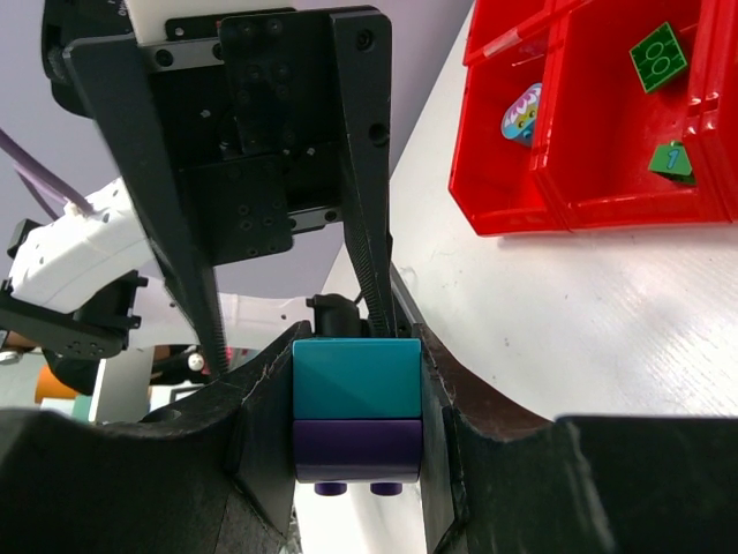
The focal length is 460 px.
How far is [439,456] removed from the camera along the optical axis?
0.08 meters

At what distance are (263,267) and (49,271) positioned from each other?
1.622 feet

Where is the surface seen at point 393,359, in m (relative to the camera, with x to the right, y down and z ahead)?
(0.004, 0.022, 0.115)

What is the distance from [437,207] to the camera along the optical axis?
0.63m

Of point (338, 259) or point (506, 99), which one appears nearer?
point (506, 99)

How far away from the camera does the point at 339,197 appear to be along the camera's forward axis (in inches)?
8.39

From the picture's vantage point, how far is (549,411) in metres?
0.41

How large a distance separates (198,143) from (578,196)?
30.5 cm

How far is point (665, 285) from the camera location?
0.34m

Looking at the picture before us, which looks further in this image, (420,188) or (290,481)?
(420,188)

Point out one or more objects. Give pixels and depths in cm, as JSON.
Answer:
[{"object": "purple brick", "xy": [355, 450], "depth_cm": 11.1}, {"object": "teal brick", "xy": [355, 377], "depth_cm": 11.4}]

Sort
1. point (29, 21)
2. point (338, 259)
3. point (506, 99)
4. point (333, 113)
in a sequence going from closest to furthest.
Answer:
1. point (333, 113)
2. point (506, 99)
3. point (29, 21)
4. point (338, 259)

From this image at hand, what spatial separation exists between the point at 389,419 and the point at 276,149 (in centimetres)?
12.1

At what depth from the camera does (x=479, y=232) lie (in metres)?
0.48

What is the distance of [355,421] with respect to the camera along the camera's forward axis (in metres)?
0.11

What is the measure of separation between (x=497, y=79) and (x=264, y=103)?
0.36m

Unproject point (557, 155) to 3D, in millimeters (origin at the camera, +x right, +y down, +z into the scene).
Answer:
(143, -95, 359)

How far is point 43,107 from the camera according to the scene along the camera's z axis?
1.977 feet
